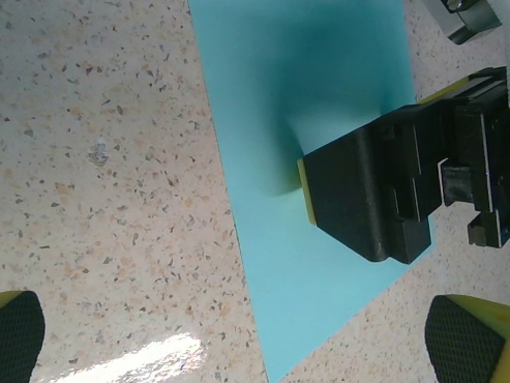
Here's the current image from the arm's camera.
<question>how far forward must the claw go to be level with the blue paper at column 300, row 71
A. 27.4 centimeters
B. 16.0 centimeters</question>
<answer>B.</answer>
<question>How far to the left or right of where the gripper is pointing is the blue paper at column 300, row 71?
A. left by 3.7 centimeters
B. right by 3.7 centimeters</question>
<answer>B.</answer>
